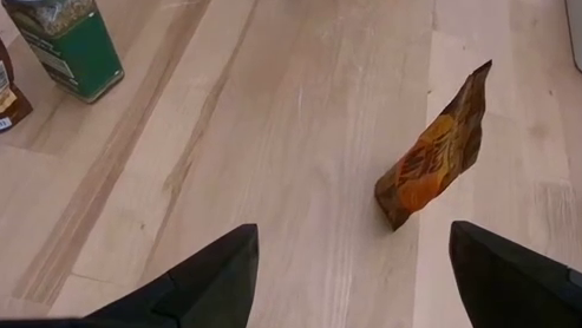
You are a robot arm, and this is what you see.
### Estimate how far point [390, 73] lies from the orange packet located at [432, 161] in the physical scene. Answer in meters. Answer in JSON.
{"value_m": 0.156}

### How far is point [424, 151] located from point [223, 111] (meters)? Answer in JSON.
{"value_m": 0.170}

### distance from camera to point [397, 52] (meters)? Answer in JSON.
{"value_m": 0.389}

### Distance from point [397, 52] to point [170, 224] (meters)? Answer in JSON.
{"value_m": 0.275}

### So how far away from us is the orange packet located at [432, 161] in this picture (meters)? Answer in JSON.
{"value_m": 0.243}

### Point [346, 31] is how far from point [341, 94] (meters)? Answer in JSON.
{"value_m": 0.086}

### Depth to point [424, 151], please. Answer in meters. Answer in JSON.
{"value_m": 0.263}

